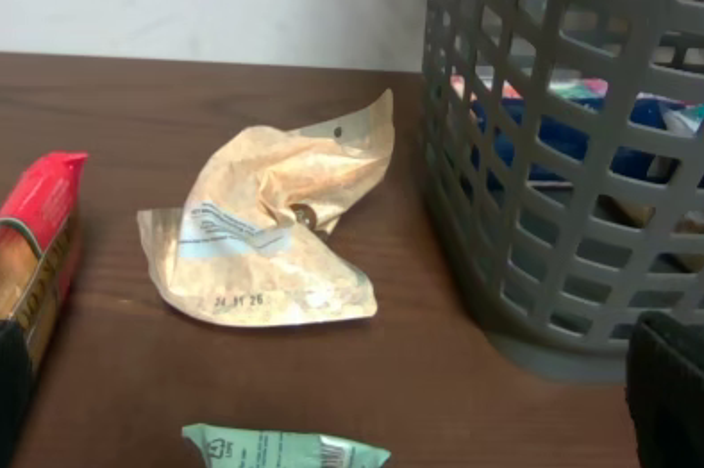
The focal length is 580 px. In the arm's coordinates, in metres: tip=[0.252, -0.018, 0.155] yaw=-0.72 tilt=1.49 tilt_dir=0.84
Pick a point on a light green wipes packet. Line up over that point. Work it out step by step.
Light green wipes packet: pixel (240, 443)
Spot straight below the gripper: below the picture
Error right in the picture ≈ -0.012 m
Error up in the picture ≈ 0.069 m
Picture right, in the arm's axes = (cos(yaw), sin(yaw)) = (cos(-0.72), sin(-0.72)) = (0.752, -0.659)
Picture up, in the arm's axes = (-sin(yaw), cos(yaw)) = (0.659, 0.752)
Move = error right × picture right + error up × picture up = -0.012 × (0.752, -0.659) + 0.069 × (0.659, 0.752) = (0.036, 0.060) m
Goal = tip + move = (0.252, -0.018) + (0.036, 0.060) = (0.288, 0.042) m
Distance to move = √(0.036² + 0.060²) = 0.070 m
Lined up before the move (within 0.02 m)? 0.070 ≥ 0.02, so no
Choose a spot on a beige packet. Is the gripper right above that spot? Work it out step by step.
Beige packet: pixel (245, 268)
Spot straight below the gripper: below the picture
Error right in the picture ≈ -0.018 m
Error up in the picture ≈ 0.162 m
Picture right, in the arm's axes = (cos(yaw), sin(yaw)) = (cos(-0.72), sin(-0.72)) = (0.752, -0.659)
Picture up, in the arm's axes = (-sin(yaw), cos(yaw)) = (0.659, 0.752)
Move = error right × picture right + error up × picture up = -0.018 × (0.752, -0.659) + 0.162 × (0.659, 0.752) = (0.093, 0.134) m
Goal = tip + move = (0.252, -0.018) + (0.093, 0.134) = (0.345, 0.116) m
Distance to move = √(0.093² + 0.134²) = 0.163 m
Lined up (within 0.02 m)? 0.163 ≥ 0.02, so no
